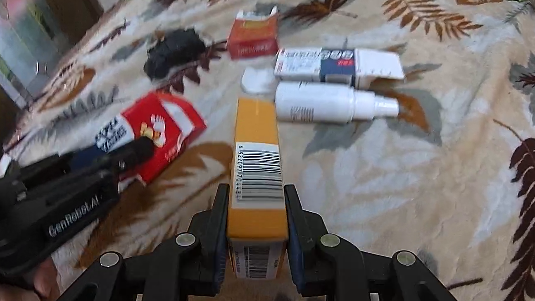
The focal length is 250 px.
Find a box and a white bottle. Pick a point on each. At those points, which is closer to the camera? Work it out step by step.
Box: pixel (257, 229), depth ~ 9.2 cm
White bottle: pixel (298, 102), depth ~ 19.2 cm
Comparison: 9.2 < 19.2
Closer to the camera: box
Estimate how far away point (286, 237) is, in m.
0.091
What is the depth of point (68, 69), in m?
0.442
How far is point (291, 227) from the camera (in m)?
0.092
